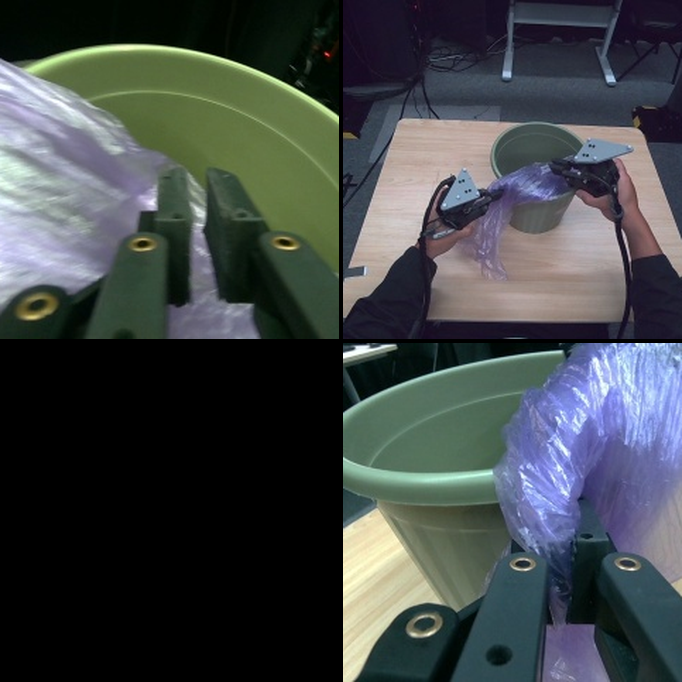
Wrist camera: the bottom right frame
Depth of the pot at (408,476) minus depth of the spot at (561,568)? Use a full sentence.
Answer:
Along the viewing axis, the pot at (408,476) lies beyond the spot at (561,568) by 1.0 in.
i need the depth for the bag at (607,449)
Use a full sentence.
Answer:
In this image, the depth of the bag at (607,449) is roughly 4.3 in.
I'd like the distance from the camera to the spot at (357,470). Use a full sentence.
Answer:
The spot at (357,470) appears at a camera distance of 5.0 in.
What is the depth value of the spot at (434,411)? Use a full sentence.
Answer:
The range from the camera to the spot at (434,411) is 10.5 in.
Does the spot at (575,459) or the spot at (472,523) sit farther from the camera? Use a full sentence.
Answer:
Seen from the camera, of the spot at (575,459) and the spot at (472,523) the further one is the spot at (472,523).
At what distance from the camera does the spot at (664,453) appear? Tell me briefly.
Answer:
The camera depth at the spot at (664,453) is 4.6 in.
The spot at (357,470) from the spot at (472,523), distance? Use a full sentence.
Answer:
A string stretched from the spot at (357,470) to the spot at (472,523) would measure 2.0 in.
